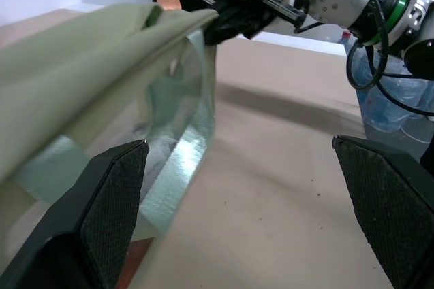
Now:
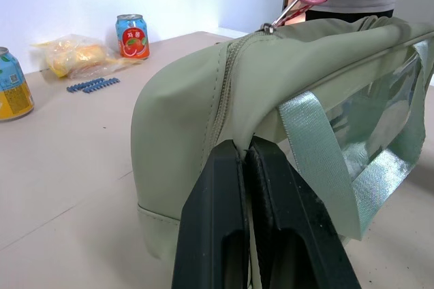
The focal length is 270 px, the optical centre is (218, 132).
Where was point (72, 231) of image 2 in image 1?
out of view
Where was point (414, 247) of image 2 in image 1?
[258, 171]
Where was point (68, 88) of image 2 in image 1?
out of view
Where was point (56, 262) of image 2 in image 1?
out of view
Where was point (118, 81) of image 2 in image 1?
out of view
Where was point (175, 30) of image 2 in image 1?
[28, 10]
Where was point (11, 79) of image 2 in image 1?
out of view
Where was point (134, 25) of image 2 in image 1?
out of view
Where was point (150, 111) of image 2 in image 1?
out of view
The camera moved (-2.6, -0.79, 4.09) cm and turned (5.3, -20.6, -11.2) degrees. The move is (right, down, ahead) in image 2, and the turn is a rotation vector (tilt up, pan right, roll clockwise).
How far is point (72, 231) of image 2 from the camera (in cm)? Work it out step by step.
Same point in image 1: out of view, so can't triangulate
Depth ≈ 21.8 cm
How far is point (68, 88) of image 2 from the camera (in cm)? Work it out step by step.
Same point in image 1: out of view, so can't triangulate
Depth ≈ 44.3 cm
